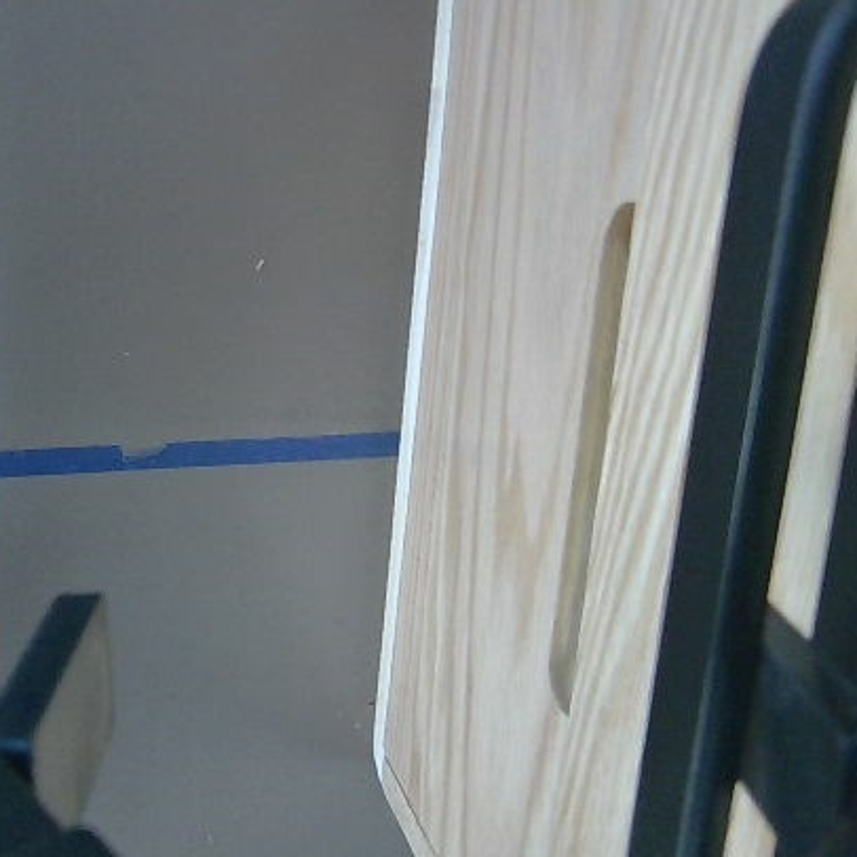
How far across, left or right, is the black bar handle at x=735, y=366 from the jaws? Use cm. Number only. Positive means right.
3.9
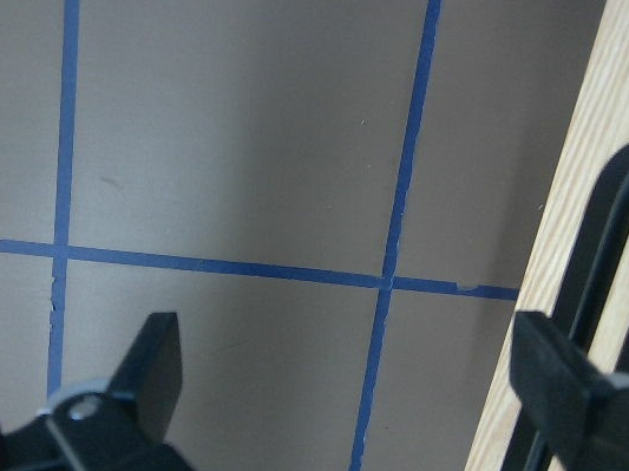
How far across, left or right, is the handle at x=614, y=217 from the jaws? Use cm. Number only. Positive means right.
8.0
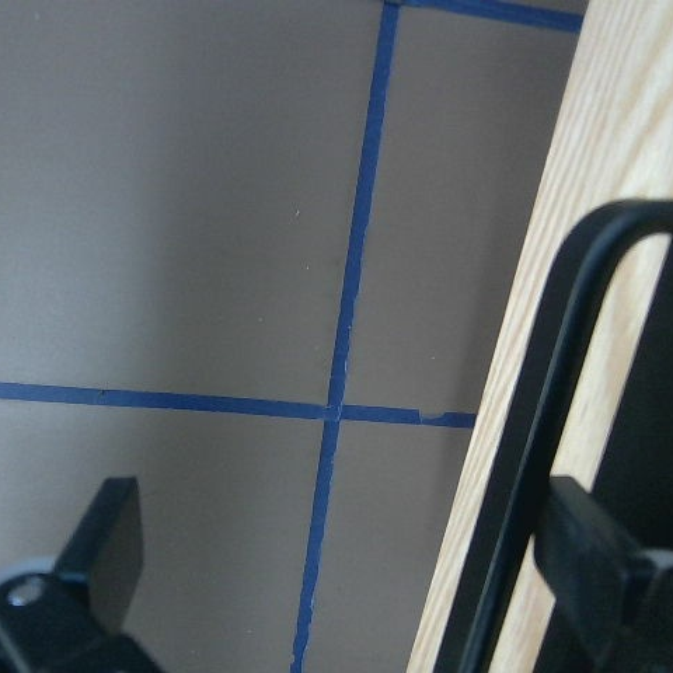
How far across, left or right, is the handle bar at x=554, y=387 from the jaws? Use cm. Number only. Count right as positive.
4.2
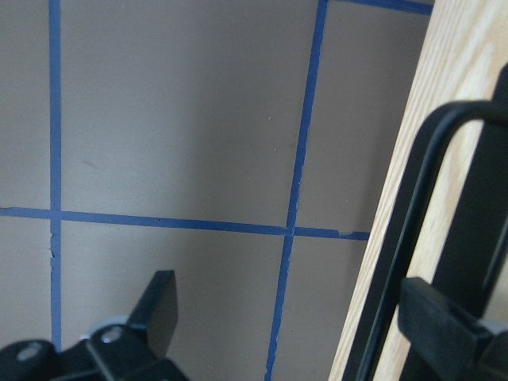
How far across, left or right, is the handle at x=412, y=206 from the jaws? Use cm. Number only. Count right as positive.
4.3
